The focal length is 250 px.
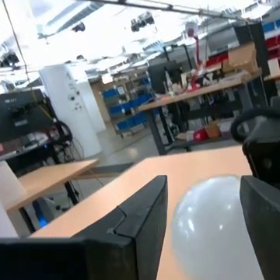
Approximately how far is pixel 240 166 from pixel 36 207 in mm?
1289

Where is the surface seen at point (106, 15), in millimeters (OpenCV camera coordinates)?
(-601, -2340, 4913)

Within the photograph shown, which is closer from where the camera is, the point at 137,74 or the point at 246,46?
the point at 246,46

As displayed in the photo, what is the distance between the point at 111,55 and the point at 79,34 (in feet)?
2.275

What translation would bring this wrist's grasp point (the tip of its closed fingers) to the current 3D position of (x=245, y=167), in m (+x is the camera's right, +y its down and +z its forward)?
(0.351, 0.077, 0.755)

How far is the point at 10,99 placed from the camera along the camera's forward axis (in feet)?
7.811

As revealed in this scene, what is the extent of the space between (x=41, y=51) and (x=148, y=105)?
3.020 m

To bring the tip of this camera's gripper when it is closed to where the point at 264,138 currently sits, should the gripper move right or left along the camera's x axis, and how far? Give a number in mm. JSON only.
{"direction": "right", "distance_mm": 65}

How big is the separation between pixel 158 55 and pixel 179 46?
581 millimetres

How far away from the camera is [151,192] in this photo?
0.085 m

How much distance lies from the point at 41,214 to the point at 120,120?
13.710 ft

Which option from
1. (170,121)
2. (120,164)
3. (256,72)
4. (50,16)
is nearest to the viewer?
(256,72)

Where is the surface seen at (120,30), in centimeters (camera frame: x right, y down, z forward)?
(-37.0, -215.3, 509.4)

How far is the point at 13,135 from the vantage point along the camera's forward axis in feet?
7.800

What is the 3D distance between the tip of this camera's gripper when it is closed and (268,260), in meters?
0.040

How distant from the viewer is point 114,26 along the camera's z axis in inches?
199.13

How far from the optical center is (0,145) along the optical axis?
92.73 inches

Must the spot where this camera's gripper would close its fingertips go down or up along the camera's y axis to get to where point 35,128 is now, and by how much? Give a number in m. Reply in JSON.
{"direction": "up", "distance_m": 0.127}

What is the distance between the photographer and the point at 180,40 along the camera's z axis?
5.022 metres

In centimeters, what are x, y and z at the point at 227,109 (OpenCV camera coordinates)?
(100.2, -35.4, 277.3)

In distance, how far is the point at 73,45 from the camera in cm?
507.4

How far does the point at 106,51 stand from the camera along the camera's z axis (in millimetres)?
5331

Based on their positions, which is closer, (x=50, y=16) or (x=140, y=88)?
(x=50, y=16)

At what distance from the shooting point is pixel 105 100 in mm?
5612

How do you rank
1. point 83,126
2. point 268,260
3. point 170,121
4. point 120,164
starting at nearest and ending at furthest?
point 268,260 → point 170,121 → point 120,164 → point 83,126

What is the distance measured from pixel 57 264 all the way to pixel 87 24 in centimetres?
547.9

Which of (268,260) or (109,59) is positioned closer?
(268,260)
